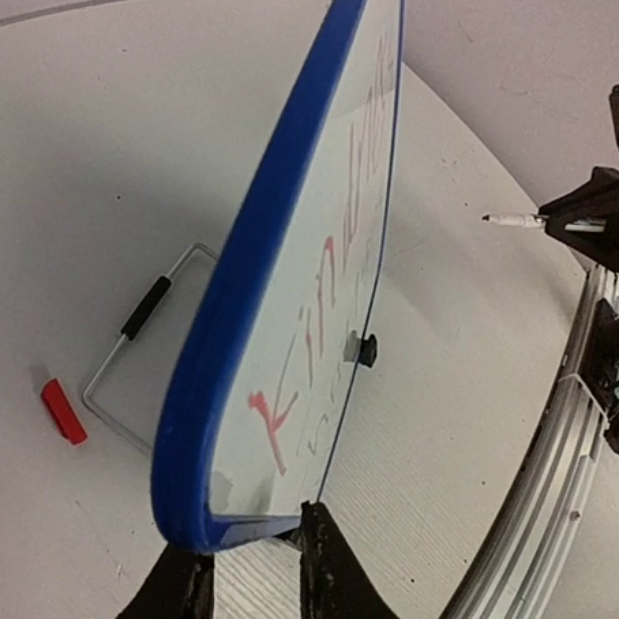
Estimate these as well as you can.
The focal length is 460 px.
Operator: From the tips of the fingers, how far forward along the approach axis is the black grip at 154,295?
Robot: 226 mm
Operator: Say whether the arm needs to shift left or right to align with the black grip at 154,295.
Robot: left
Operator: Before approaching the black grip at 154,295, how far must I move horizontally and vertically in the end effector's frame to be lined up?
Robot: 78 mm left, 59 mm down
